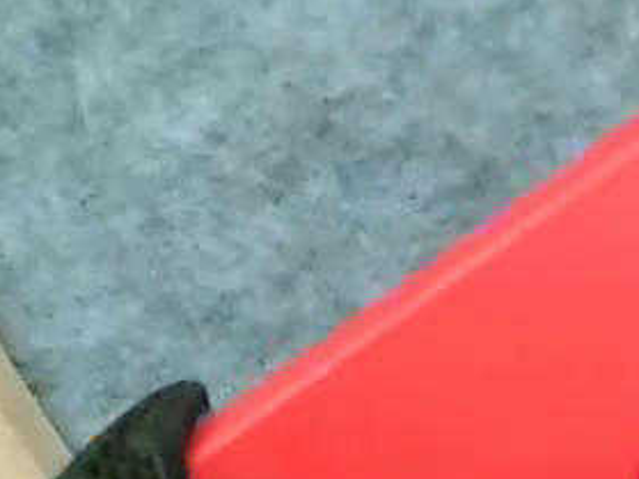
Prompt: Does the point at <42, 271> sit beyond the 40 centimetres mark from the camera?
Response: No.

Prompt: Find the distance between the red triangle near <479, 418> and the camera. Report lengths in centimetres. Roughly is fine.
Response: The camera is 11 centimetres from the red triangle near <479, 418>.

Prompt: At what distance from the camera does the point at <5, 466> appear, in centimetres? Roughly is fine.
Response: Maybe 15 centimetres.

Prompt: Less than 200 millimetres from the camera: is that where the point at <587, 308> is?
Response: Yes.

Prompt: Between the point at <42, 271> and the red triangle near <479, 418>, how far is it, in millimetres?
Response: About 75 millimetres.

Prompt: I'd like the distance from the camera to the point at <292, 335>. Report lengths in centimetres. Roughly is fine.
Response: Around 14 centimetres.

